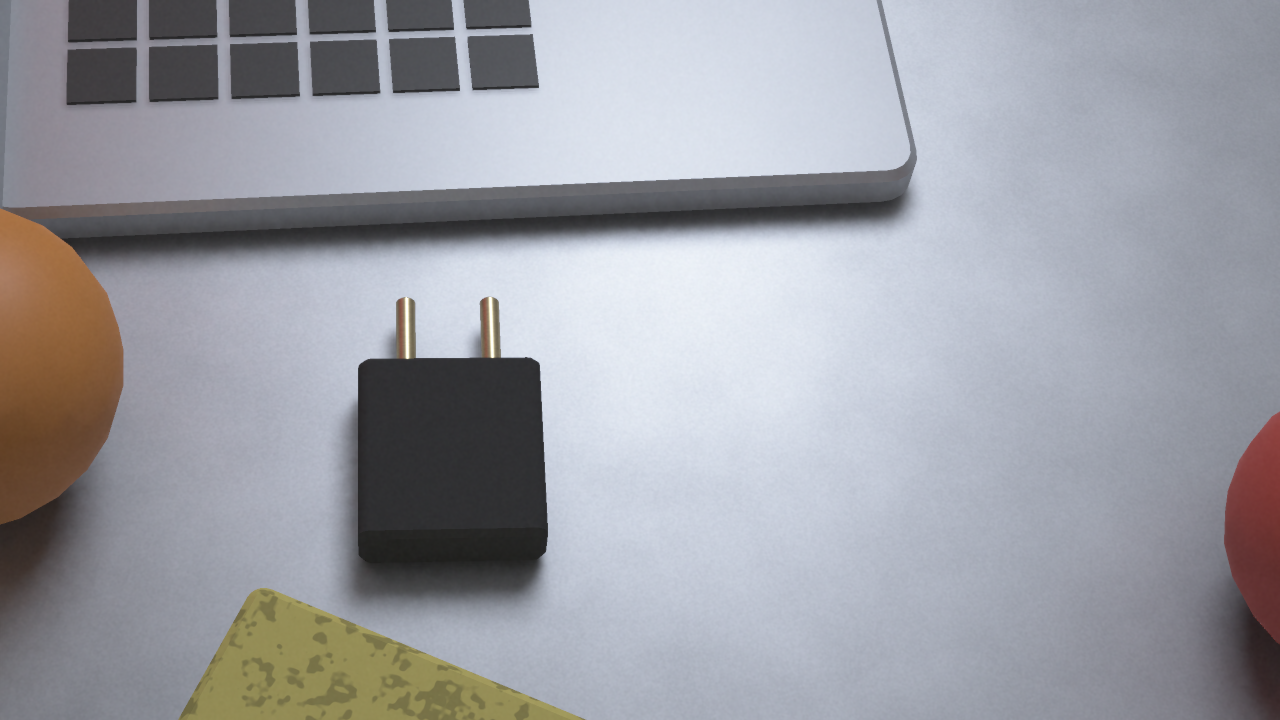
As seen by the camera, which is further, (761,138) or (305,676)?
(761,138)

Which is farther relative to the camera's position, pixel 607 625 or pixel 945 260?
pixel 945 260

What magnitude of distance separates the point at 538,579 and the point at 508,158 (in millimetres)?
105

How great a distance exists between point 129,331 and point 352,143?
68mm

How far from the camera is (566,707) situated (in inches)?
17.65

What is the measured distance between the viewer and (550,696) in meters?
0.449

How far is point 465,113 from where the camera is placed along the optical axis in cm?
51.3

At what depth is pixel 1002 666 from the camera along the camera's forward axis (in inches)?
18.20

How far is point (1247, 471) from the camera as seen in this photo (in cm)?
45.0

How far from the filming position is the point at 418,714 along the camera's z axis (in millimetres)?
402

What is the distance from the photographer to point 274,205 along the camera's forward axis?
496 millimetres

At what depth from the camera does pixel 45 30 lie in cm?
51.5

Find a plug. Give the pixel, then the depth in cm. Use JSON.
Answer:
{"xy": [450, 452], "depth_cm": 46.2}

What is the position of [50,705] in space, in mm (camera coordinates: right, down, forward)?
(-120, 70, 439)

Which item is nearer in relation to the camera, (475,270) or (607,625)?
(607,625)

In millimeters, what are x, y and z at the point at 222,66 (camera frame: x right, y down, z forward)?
(-100, -70, 514)

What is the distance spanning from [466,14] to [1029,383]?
6.42 inches

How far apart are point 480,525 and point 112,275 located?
111mm
